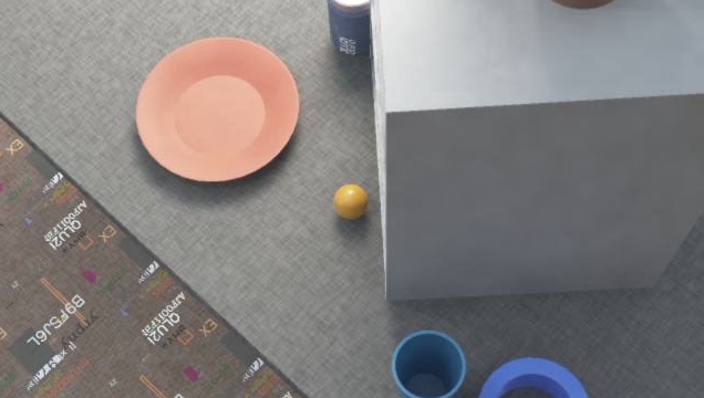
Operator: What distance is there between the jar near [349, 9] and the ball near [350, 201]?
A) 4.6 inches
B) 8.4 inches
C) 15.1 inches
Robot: B
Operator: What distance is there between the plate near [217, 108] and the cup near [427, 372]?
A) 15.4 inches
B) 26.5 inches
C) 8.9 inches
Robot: A
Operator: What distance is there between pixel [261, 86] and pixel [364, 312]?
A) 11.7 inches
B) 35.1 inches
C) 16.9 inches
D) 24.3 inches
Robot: A
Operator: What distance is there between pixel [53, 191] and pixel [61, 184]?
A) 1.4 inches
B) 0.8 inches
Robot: B
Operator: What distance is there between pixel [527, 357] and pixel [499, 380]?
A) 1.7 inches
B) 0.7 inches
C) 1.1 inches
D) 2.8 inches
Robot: D
